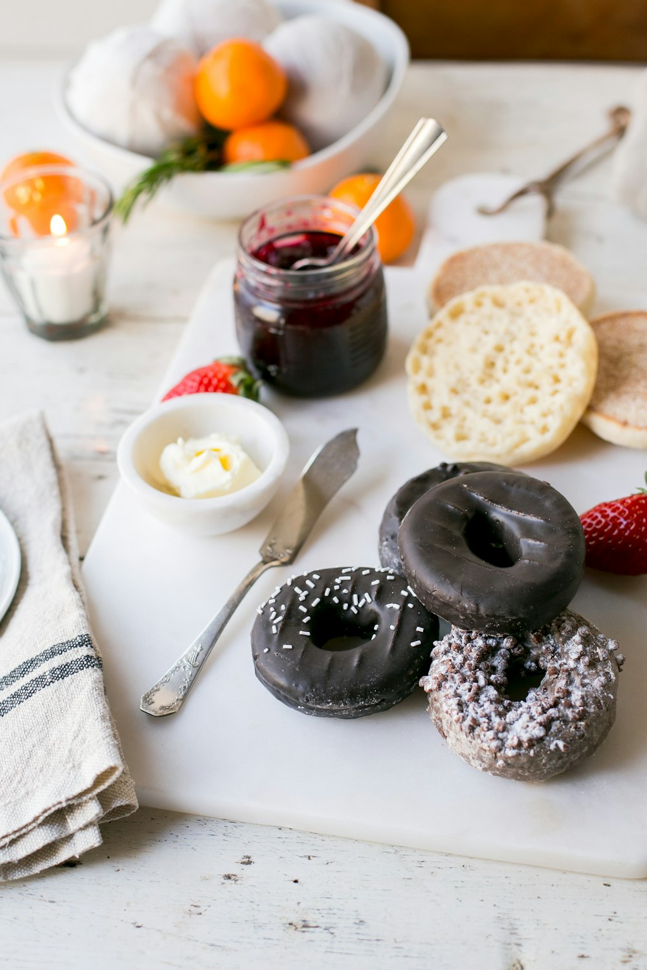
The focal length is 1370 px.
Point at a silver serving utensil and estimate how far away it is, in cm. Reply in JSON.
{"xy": [272, 556], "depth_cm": 59.6}
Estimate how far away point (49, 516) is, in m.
0.613
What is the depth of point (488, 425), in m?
0.635
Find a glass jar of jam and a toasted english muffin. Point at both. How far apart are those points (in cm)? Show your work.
Glass jar of jam: pixel (308, 301), depth: about 63.5 cm
Toasted english muffin: pixel (503, 374), depth: about 65.3 cm
Gap across the image: about 9.8 cm
Depth gap = 65.3 - 63.5 = 1.8 cm
Total distance = sqrt(gap across the image^2 + depth gap^2) = sqrt(9.8^2 + 1.8^2) = 10.0 cm
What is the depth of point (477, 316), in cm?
66.8
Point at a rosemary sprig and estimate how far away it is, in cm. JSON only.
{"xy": [184, 162], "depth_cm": 76.1}
